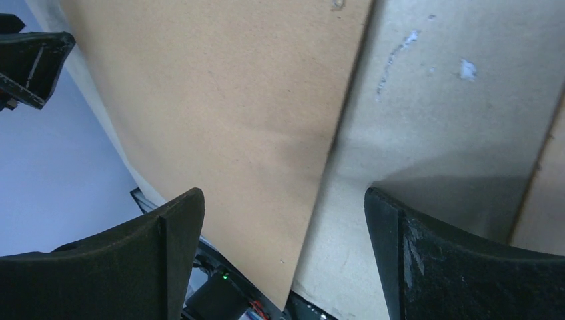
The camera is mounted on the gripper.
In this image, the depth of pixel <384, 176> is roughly 0.138 m.
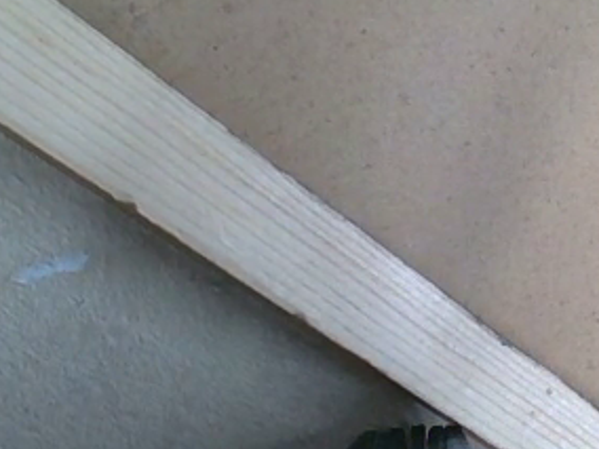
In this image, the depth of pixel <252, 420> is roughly 0.137 m.
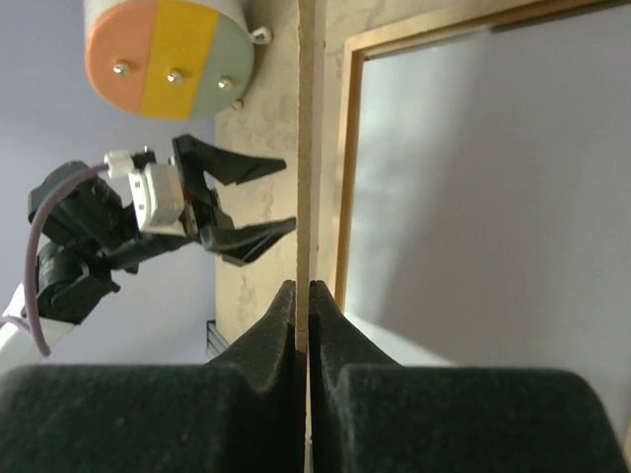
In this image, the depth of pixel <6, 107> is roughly 0.757 m.
